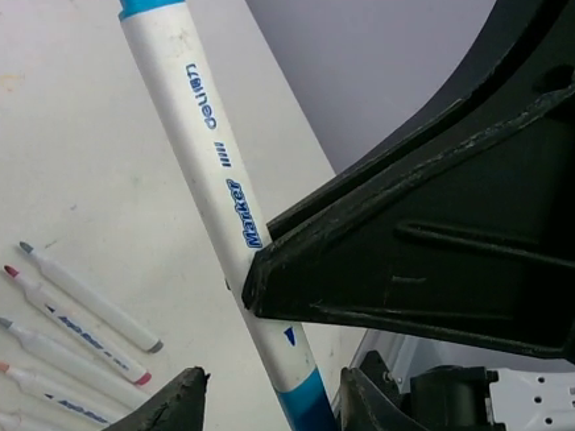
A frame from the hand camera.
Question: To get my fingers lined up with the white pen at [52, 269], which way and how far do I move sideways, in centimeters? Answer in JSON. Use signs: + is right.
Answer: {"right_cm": -14.6}

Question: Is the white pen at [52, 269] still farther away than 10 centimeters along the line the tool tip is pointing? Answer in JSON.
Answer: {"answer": true}

